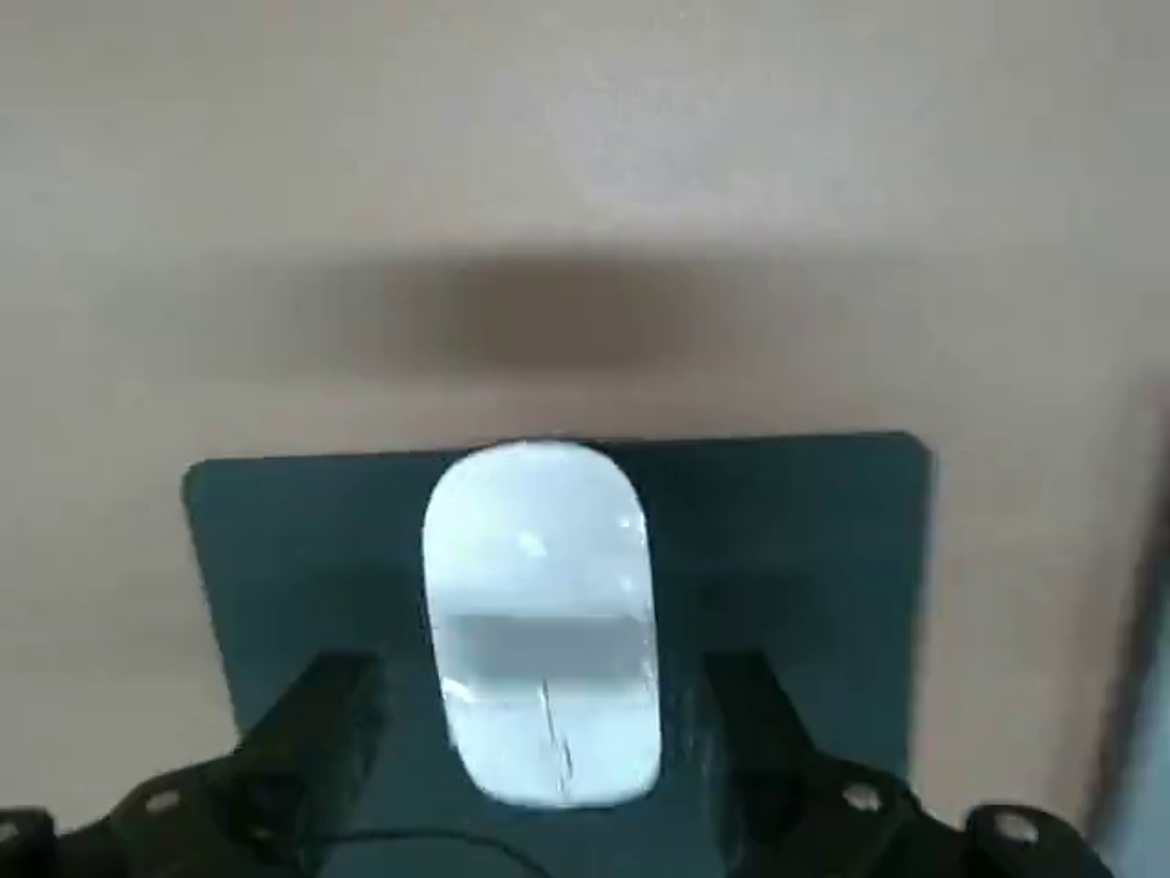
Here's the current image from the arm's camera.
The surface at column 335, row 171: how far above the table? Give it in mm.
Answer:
About 0 millimeters.
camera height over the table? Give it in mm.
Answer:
About 184 millimeters.
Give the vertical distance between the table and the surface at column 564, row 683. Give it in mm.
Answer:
About 24 millimeters.
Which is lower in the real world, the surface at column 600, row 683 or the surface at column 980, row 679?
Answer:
The surface at column 980, row 679.
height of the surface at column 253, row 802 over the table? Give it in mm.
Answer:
About 107 millimeters.
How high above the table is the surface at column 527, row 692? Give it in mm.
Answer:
About 24 millimeters.
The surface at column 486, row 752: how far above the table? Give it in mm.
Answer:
About 22 millimeters.
